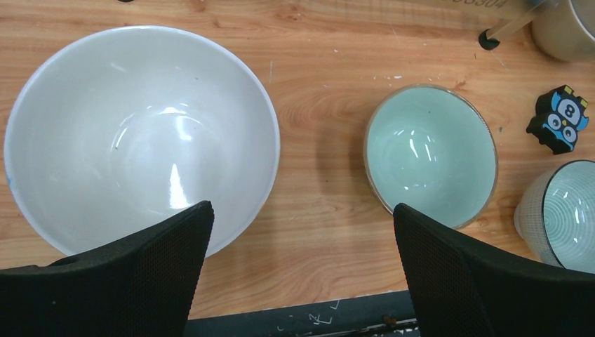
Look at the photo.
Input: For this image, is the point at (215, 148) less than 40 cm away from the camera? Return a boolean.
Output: true
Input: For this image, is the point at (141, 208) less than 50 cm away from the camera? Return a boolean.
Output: true
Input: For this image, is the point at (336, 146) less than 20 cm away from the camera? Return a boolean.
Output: false
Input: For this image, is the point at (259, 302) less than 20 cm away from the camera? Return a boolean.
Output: false
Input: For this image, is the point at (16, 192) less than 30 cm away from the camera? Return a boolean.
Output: true
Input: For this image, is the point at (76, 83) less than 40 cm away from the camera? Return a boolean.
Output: true
